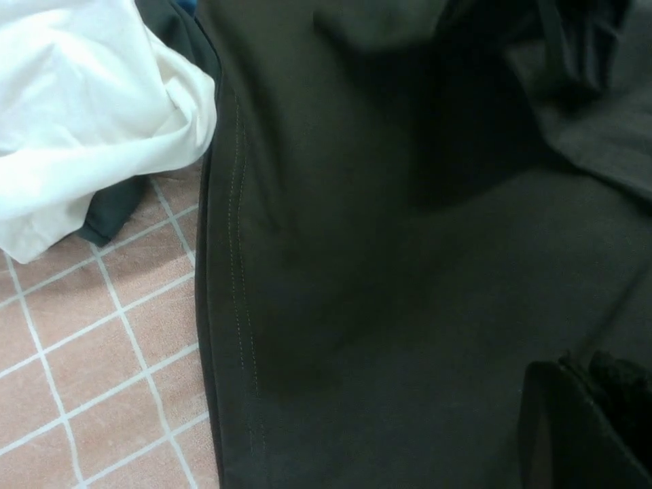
Input: Judging from the image, how far is the stitched hem at column 238, row 272 from pixel column 605, row 72 in millimeters? Answer in a sentence.
Output: Measured in 3D, the distance from the stitched hem at column 238, row 272 to pixel column 605, row 72 is 254 millimeters.
Input: Does pixel column 57, row 20 or pixel column 246, row 92 sit farther from the camera? Answer in a sentence.
Output: Of pixel column 57, row 20 and pixel column 246, row 92, the more distant from the viewpoint is pixel column 246, row 92.
Input: Report the depth value at the stitched hem at column 238, row 272. Use millimeters. Answer in a sentence.
Output: The picture puts the stitched hem at column 238, row 272 at a depth of 341 millimeters.
Input: I need to know: is pixel column 496, row 51 over 770 millimeters from the camera? Return a boolean.
Output: false
Input: What's the depth to pixel column 605, row 72 in millimeters? Answer in a sentence.
Output: From the lens, pixel column 605, row 72 is about 376 millimeters away.
Input: Pixel column 41, row 339 is how far from the camera in millimeters? Answer in a sentence.
Output: The distance between the lens and pixel column 41, row 339 is 347 millimeters.
